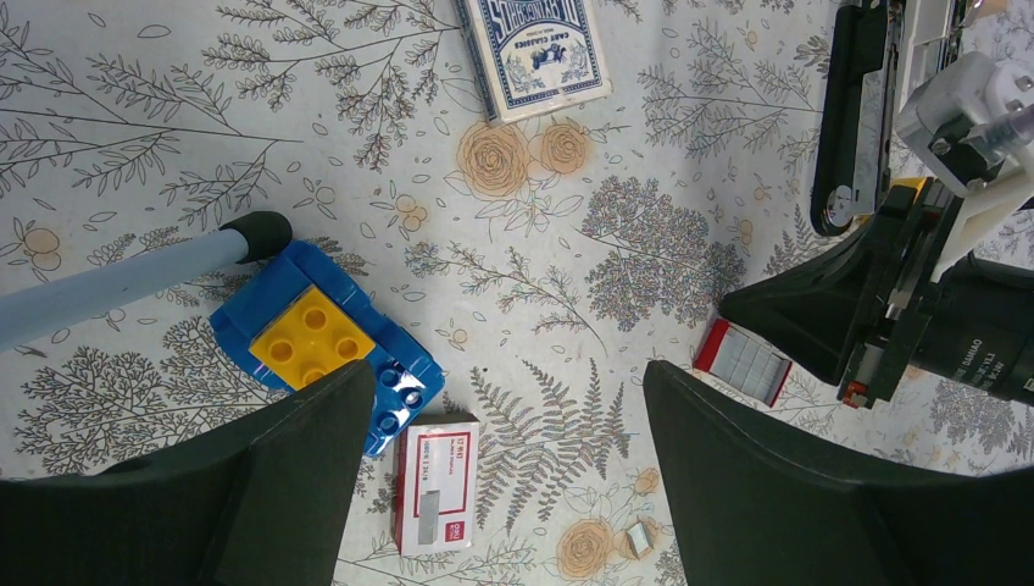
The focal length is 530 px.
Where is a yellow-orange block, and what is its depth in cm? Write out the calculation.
Position in the image: (313, 338)
Opposite edges: (280, 377), (344, 313)
Apparent size = sqrt((344 - 280)**2 + (377 - 313)**2) = 91 px
True size ~ 3.2 cm
Depth = focal length * true size / apparent size = 530 * 3.2 / 91 = 18.6 cm
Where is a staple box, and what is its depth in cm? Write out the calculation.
Position in the image: (439, 436)
Opposite edges: (432, 552), (439, 416)
Apparent size = sqrt((439 - 432)**2 + (552 - 416)**2) = 136 px
True size ~ 7.0 cm
Depth = focal length * true size / apparent size = 530 * 7.0 / 136 = 27.3 cm
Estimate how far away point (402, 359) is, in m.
0.23
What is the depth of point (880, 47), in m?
0.33
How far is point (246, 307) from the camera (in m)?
0.20
